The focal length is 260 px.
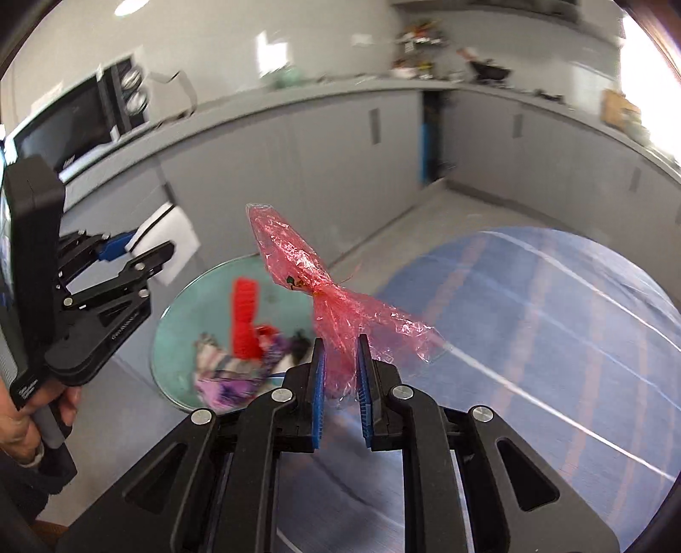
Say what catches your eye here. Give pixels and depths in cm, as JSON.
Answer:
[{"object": "bin", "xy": [187, 298], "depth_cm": 31.4}, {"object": "crumpled red plastic wrapper", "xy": [315, 281], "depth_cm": 13.9}, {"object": "blue plaid cloth", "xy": [553, 340], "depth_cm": 17.8}]

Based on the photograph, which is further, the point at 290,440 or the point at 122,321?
the point at 122,321

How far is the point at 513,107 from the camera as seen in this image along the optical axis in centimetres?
99.4

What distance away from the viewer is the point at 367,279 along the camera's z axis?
113.7 cm

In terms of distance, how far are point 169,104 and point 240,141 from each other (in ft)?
2.043

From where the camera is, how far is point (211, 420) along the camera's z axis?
61 millimetres

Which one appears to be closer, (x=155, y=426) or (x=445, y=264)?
(x=445, y=264)

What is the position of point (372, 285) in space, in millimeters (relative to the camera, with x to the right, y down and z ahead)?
(151, 28, 1112)

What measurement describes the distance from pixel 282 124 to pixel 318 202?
0.316 m

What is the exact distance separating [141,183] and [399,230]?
1.206 metres

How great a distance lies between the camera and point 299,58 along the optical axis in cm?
104.5

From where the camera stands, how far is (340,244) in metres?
1.108

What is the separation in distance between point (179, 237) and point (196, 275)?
557mm

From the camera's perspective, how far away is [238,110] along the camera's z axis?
522mm

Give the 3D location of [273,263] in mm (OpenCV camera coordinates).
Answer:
(-37, -9, 148)

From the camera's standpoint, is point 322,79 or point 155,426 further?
point 322,79

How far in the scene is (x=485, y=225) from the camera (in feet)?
4.390

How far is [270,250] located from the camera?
0.149 metres
